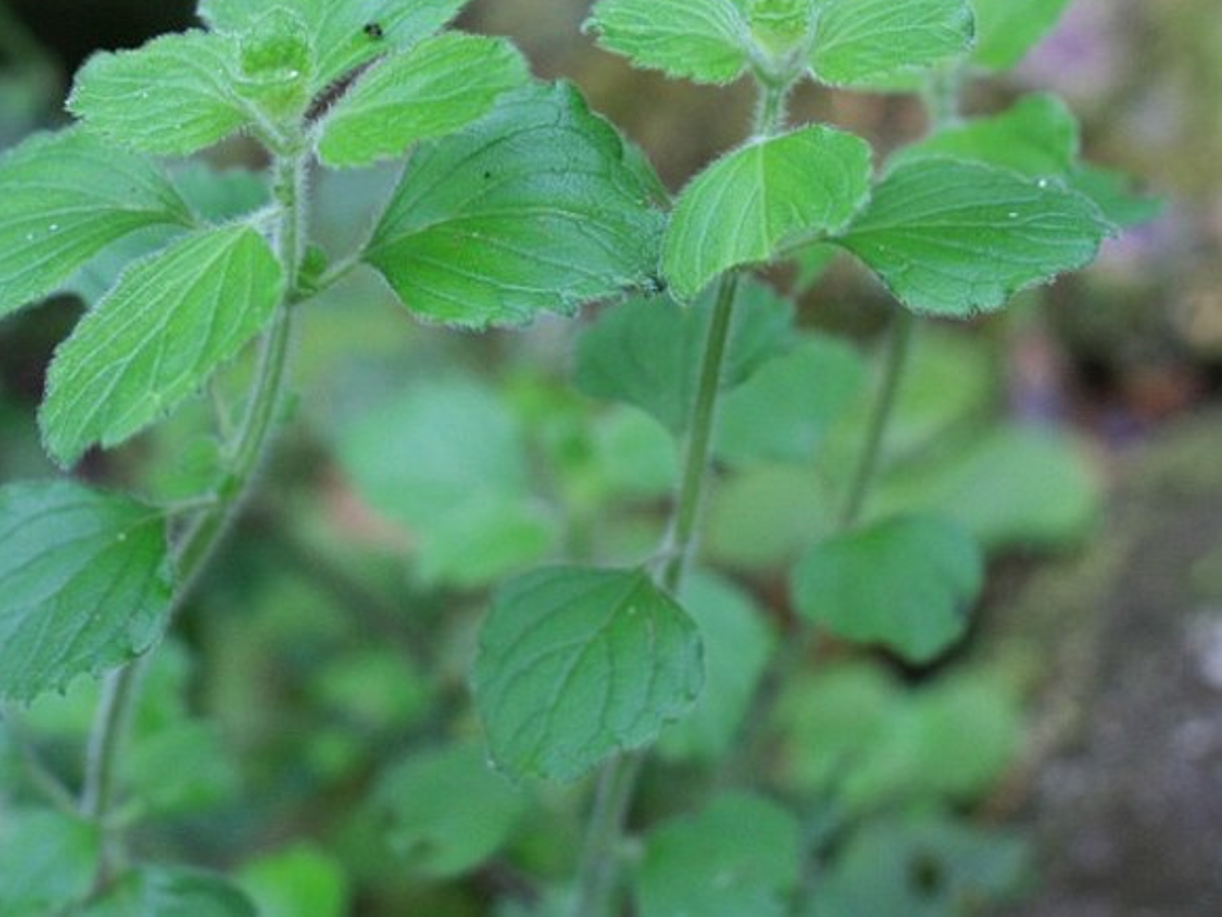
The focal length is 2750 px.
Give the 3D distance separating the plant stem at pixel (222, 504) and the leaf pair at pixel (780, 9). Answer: 9 cm
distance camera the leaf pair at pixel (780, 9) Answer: 31 cm
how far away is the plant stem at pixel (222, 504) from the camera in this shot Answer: 33 cm
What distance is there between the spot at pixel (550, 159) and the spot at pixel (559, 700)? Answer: 6 cm
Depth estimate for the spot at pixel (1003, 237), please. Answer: 31 cm
